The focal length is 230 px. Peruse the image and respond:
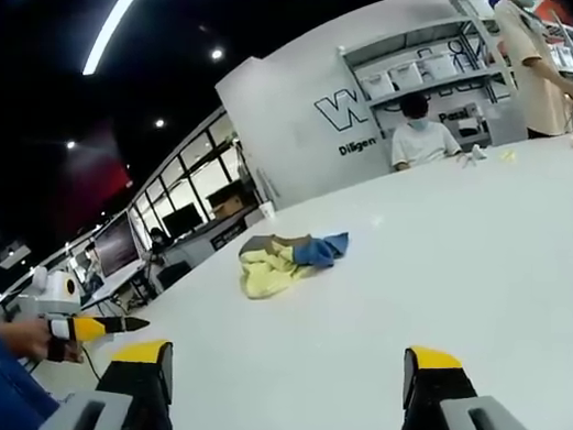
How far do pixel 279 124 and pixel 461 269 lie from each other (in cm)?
294.1

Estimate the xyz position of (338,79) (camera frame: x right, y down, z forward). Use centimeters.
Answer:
(62.3, -166.5, 245.0)

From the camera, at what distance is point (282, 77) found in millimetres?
2663

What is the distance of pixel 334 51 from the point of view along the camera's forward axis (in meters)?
2.31

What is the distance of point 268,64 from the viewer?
2.66 meters

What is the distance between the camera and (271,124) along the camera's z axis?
2.91m

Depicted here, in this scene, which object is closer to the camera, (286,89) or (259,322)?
(259,322)

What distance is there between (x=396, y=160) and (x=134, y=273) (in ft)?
5.74

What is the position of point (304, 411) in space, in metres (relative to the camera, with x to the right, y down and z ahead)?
(0.017, 0.170, 0.149)

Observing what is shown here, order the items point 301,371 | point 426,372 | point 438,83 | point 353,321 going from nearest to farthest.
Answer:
point 426,372, point 301,371, point 353,321, point 438,83

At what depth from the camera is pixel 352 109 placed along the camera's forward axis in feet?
8.29

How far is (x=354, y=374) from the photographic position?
17.1 cm

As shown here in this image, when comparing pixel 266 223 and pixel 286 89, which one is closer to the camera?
pixel 266 223

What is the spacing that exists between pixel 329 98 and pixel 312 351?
2893 mm

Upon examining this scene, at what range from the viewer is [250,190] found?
3009 millimetres

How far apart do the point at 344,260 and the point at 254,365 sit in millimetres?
252

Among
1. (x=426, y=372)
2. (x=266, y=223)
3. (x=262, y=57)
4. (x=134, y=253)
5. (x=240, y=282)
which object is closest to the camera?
(x=426, y=372)

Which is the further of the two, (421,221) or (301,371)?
(421,221)

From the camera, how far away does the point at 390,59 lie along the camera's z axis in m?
2.05

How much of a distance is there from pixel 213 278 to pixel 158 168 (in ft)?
17.31

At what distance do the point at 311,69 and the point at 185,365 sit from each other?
307.7 cm

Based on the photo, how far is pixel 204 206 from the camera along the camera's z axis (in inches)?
187.87

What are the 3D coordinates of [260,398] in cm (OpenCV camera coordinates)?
(-2.6, 18.4, 18.1)
